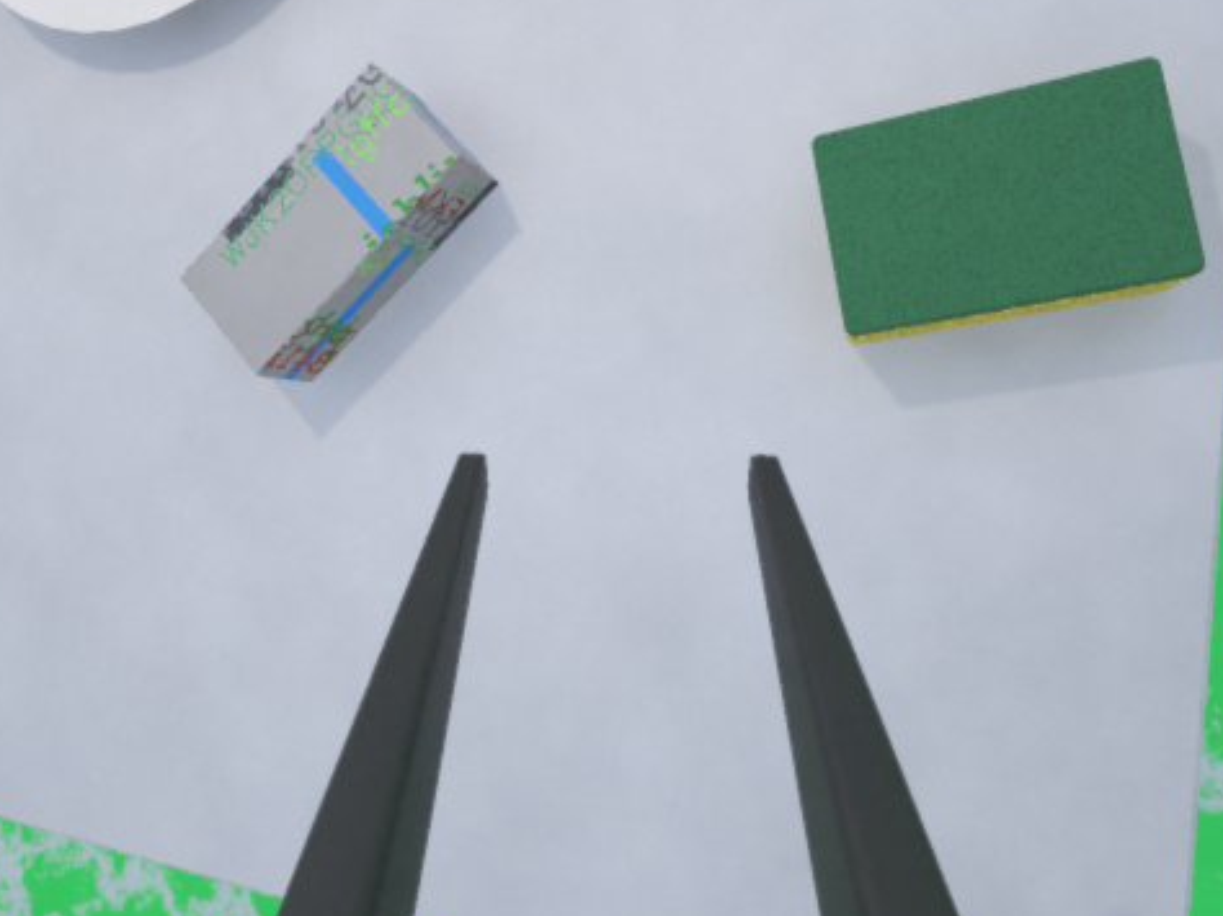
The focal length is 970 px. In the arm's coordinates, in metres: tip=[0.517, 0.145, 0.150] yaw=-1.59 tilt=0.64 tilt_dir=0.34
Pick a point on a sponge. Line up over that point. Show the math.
Sponge: at (1010, 205)
Going straight down, the gripper lands at: (738, 458)
Offset right in the picture ≈ 0.082 m
Offset up in the picture ≈ 0.073 m
Picture right, in the arm's axes = (cos(yaw), sin(yaw)) = (cos(-1.59), sin(-1.59)) = (-0.019, -1.000)
Picture up, in the arm's axes = (-sin(yaw), cos(yaw)) = (1.000, -0.019)
Move = offset right × picture right + offset up × picture up = 0.082 × (-0.019, -1.000) + 0.073 × (1.000, -0.019) = (0.071, -0.083) m
Goal = tip + move = (0.517, 0.145) + (0.071, -0.083) = (0.588, 0.062) m
Length of the move = √(0.071² + (-0.083)²) = 0.109 m
Lined up to begin with (within 0.02 m)? 0.109 ≥ 0.02, so no
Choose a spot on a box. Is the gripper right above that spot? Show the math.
Box: at (336, 228)
Going straight down, the gripper lands at: (738, 458)
Offset right in the picture ≈ -0.135 m
Offset up in the picture ≈ 0.079 m
Picture right, in the arm's axes = (cos(yaw), sin(yaw)) = (cos(-1.59), sin(-1.59)) = (-0.019, -1.000)
Picture up, in the arm's axes = (-sin(yaw), cos(yaw)) = (1.000, -0.019)
Move = offset right × picture right + offset up × picture up = -0.135 × (-0.019, -1.000) + 0.079 × (1.000, -0.019) = (0.082, 0.133) m
Goal = tip + move = (0.517, 0.145) + (0.082, 0.133) = (0.599, 0.278) m
Length of the move = √(0.082² + 0.133²) = 0.156 m
Lined up (within 0.02 m)? 0.156 ≥ 0.02, so no
